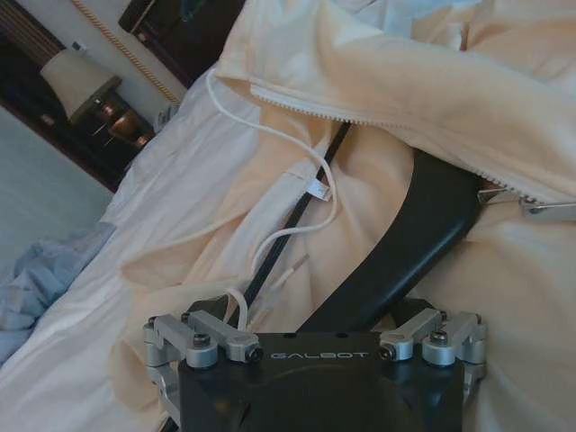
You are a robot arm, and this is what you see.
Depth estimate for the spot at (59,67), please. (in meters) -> 2.13 meters
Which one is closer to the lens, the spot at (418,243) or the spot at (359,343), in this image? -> The spot at (359,343)
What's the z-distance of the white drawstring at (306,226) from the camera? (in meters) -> 0.28 meters
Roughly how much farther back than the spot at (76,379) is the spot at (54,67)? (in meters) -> 1.75 meters
